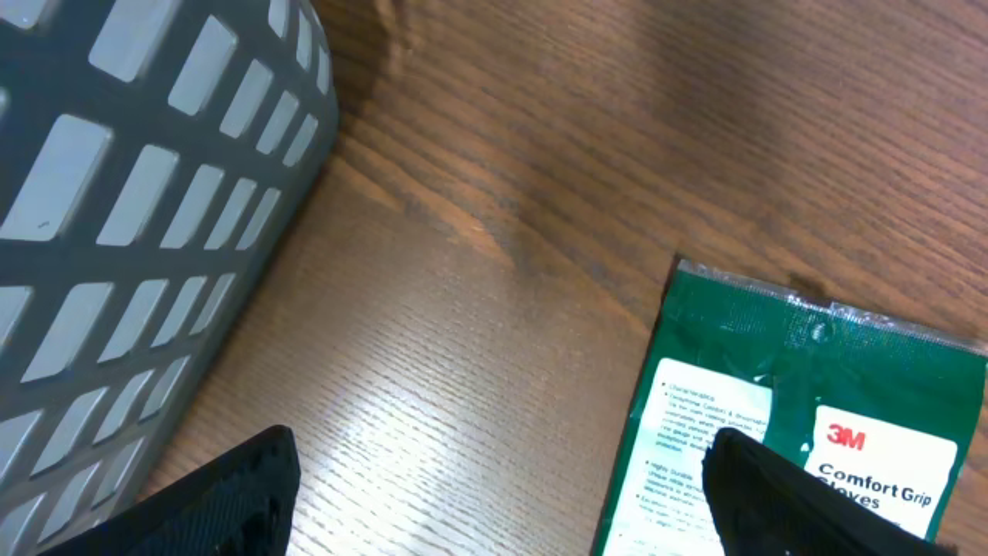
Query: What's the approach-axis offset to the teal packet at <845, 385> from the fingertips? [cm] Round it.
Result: 10 centimeters
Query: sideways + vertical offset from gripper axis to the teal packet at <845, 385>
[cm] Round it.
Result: right by 15 centimeters, down by 6 centimeters
